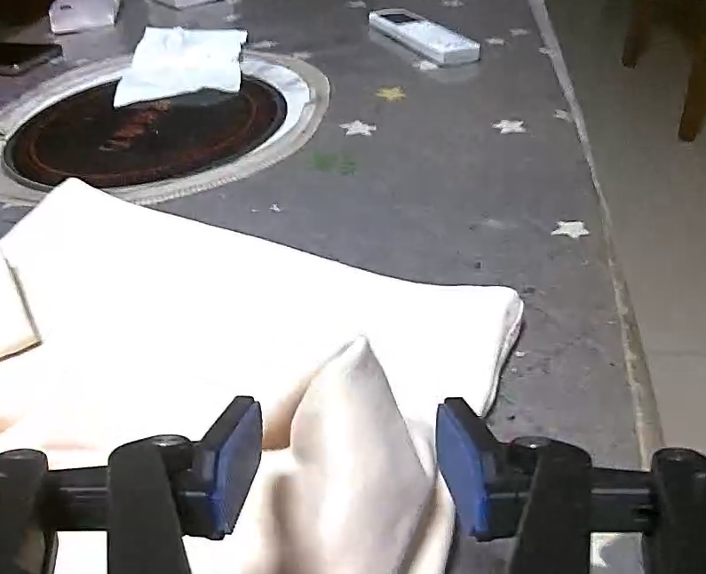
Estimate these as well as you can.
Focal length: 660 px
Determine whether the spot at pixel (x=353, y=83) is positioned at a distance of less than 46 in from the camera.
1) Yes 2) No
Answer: 1
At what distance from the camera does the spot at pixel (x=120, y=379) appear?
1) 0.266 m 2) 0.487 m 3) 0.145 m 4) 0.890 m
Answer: 1
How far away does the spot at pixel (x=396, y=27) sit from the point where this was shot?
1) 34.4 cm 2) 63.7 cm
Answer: 2
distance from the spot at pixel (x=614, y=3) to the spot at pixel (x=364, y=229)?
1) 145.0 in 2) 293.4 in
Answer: 1
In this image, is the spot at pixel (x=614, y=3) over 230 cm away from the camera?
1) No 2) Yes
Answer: 2
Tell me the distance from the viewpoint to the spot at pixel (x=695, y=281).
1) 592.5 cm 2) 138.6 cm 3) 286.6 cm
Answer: 2
